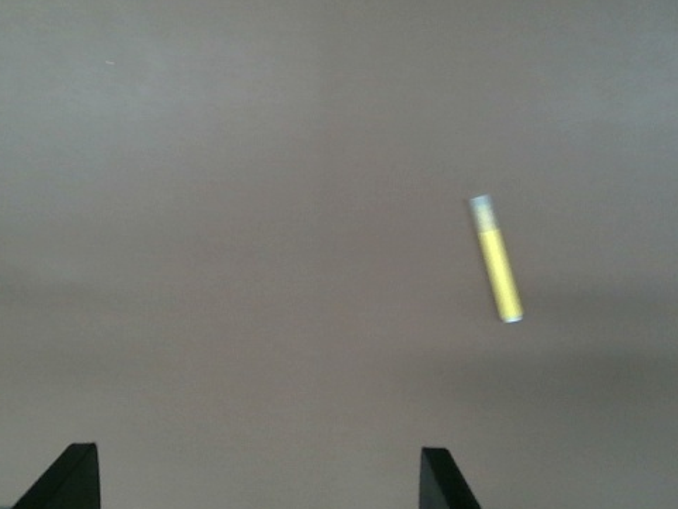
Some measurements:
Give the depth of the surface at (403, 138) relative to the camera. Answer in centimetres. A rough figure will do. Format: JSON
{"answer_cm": 55}
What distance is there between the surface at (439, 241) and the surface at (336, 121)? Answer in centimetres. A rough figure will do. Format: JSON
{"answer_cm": 16}
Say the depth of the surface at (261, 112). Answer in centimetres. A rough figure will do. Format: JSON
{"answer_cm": 54}
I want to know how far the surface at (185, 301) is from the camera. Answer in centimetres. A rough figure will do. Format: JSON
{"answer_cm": 58}
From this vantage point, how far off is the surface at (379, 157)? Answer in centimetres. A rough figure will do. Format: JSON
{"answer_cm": 55}
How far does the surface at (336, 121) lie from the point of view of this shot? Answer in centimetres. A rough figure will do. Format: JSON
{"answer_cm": 54}
